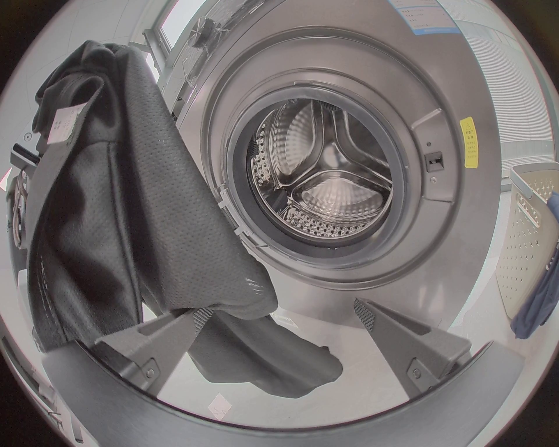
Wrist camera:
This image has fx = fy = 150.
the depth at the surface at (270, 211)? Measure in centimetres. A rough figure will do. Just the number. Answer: 39
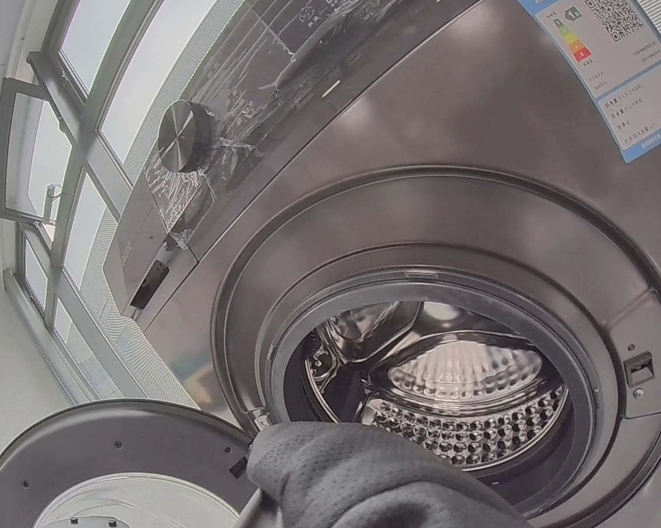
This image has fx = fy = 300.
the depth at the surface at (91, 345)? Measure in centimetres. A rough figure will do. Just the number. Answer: 202
